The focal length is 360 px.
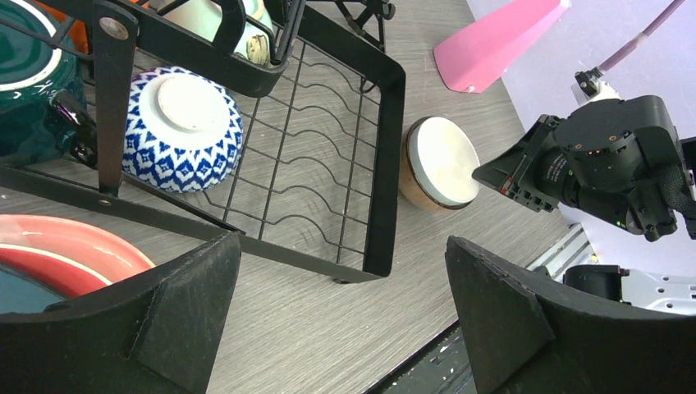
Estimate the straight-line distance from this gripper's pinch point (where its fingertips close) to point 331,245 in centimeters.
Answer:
25.3

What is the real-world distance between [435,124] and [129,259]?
0.365m

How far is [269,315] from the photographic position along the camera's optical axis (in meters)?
0.348

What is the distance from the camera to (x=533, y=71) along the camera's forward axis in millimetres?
728

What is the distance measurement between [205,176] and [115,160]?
4.25 inches

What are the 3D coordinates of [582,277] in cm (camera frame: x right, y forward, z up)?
(31.3, 46.9, -10.6)

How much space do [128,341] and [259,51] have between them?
1.100 ft

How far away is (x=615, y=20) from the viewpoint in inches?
24.14

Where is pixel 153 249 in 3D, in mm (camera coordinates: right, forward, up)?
(-171, 310, -45)

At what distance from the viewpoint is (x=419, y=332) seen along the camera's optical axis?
442 mm

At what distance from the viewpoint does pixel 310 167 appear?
0.416 meters

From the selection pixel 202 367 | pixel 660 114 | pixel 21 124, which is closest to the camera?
pixel 202 367

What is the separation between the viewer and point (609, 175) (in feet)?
0.917

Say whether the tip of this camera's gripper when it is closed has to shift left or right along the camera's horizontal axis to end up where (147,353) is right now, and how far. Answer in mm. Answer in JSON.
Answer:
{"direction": "left", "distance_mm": 43}

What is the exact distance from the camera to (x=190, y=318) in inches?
4.05

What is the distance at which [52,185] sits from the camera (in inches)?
9.30

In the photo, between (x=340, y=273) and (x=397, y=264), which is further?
(x=397, y=264)

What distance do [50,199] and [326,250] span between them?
0.246 m

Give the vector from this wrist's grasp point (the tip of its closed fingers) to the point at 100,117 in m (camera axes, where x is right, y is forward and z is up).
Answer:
(-0.108, 0.008, 0.054)

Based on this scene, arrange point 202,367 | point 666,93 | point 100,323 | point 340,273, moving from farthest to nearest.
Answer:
point 666,93, point 340,273, point 202,367, point 100,323

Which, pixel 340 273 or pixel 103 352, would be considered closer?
pixel 103 352

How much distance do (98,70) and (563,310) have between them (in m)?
0.162

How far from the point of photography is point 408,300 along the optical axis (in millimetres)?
447

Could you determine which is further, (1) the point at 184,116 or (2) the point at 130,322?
(1) the point at 184,116

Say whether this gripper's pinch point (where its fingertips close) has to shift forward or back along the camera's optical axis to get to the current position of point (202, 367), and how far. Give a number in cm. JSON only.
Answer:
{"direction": "back", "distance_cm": 3.8}

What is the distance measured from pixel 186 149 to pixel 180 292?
0.699 ft

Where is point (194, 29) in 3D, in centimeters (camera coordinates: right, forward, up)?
(-13.8, 31.8, 15.2)
